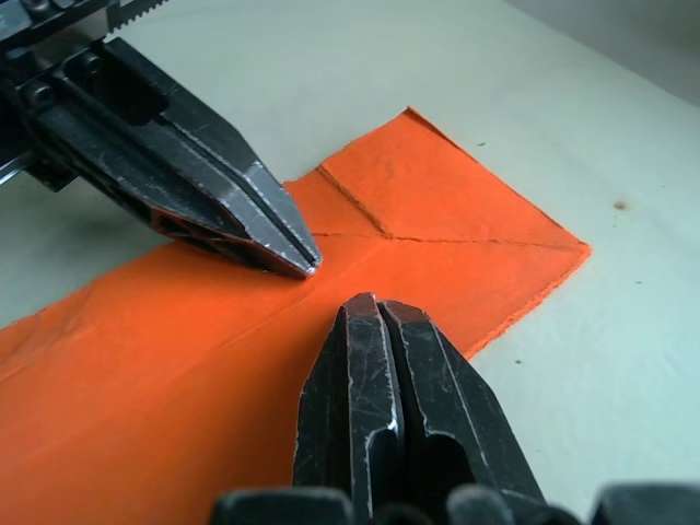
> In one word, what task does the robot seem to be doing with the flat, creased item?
Folding
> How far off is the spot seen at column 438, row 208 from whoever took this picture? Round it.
Maybe 5 inches.
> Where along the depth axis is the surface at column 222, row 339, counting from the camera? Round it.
That's 4 inches.
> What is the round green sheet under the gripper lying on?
The sheet is orange and not round; it lies on a pale surface.
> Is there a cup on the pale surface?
No, there's no cup in view.
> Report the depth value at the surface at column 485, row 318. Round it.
About 4 inches from the camera.
